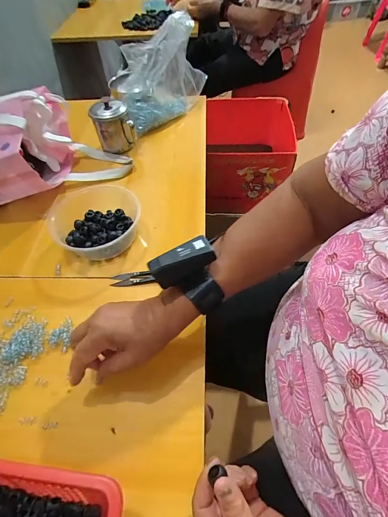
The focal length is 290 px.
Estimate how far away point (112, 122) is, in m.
0.589
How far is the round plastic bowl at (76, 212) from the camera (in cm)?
47.7
